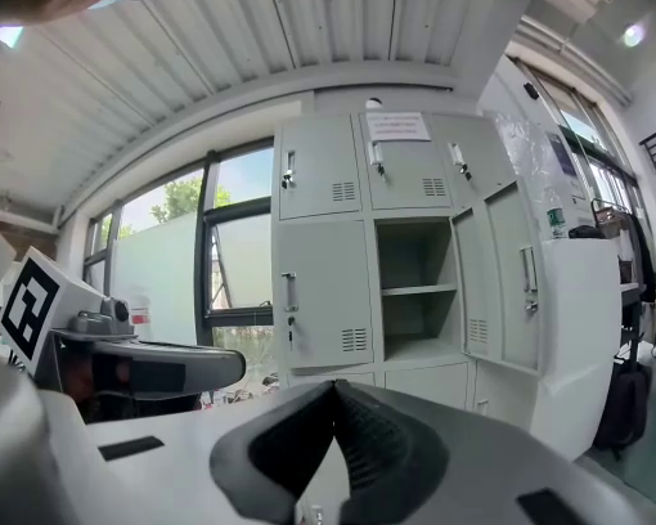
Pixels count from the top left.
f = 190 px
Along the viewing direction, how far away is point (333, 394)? Approx. 9.4 cm.
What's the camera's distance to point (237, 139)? Approx. 154.5 cm.
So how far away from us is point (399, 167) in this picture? Approx. 58.9 cm.
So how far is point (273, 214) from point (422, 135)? Approx. 59.1 cm.
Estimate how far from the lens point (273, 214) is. Approx. 61.5 cm.
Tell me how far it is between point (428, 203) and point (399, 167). Approx. 15.4 cm.
